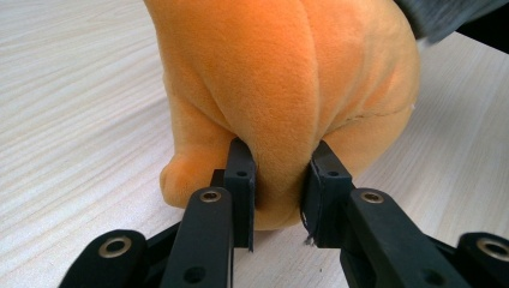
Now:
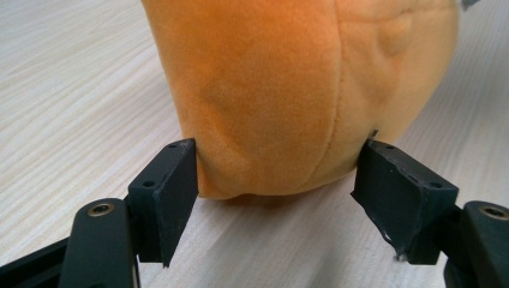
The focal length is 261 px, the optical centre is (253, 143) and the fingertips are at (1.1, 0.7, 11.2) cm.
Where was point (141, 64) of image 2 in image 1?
[132, 63]
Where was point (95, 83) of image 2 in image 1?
[83, 75]
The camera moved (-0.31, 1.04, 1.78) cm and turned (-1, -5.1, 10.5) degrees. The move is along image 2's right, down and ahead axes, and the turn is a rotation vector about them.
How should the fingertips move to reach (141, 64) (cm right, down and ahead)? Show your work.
Match in image 1: (132, 63)
Lens distortion: small
Without the rotation = (132, 63) rotated by (1, 5.1, -10.5) degrees = (146, 82)
Shift in y = 82 − 64 = 18 px
Pixels from centre = 82 − 143 = -61 px
Depth = (focal length × move down − pixels from centre × move ahead) / shift = (261 × 1.04 − (-61) × 1.78) / 18 = (271.44 − (-108.58)) / 18 = 380.02 / 18 = 21.1 cm
Right of the camera ≈ -9.2 cm
Down from the camera ≈ -6.5 cm
From the fingertips = (right, down, depth) − fingertips = (-9.2, -6.5, 21.1) − (1.1, 0.7, 11.2) = (-10.3, -7.2, 9.9) cm
Would closing now pinch that exact spot? no
